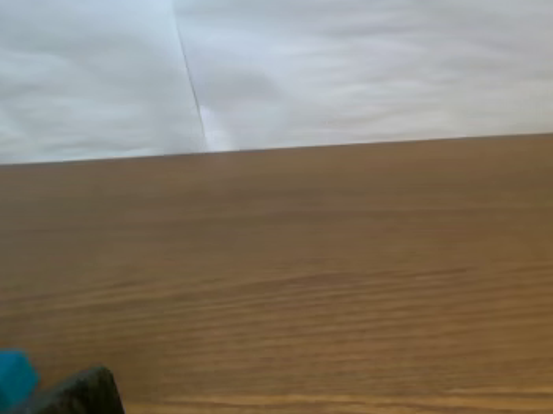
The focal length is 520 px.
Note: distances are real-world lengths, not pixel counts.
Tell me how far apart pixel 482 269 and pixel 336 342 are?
0.435 feet

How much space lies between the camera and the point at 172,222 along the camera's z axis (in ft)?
1.73

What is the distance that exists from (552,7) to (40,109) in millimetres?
605

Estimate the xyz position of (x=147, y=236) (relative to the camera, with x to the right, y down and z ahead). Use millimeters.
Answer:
(-118, 29, 510)

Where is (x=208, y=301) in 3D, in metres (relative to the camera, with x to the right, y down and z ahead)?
(-0.051, 0.074, 0.408)

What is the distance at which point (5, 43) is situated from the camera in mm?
658

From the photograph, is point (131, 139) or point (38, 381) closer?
point (38, 381)

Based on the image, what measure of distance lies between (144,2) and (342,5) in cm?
21.4

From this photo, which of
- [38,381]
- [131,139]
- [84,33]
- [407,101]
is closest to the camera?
[38,381]

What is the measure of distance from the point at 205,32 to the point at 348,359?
16.45 inches

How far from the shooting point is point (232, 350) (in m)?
0.36

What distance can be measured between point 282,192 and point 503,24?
295mm

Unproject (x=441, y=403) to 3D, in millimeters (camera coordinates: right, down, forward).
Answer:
(96, 115, 281)

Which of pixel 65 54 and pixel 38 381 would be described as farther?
pixel 65 54

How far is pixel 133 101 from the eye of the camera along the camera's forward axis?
0.66m

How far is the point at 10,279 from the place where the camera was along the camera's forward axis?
19.14 inches

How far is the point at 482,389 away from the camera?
0.28m

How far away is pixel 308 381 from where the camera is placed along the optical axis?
31.7 centimetres

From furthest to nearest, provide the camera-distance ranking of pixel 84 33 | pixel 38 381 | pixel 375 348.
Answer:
pixel 84 33
pixel 38 381
pixel 375 348

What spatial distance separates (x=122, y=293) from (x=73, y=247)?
0.10 meters

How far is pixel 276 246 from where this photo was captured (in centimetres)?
45.9

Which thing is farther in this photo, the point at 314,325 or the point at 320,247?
the point at 320,247

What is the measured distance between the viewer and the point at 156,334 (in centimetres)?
38.4
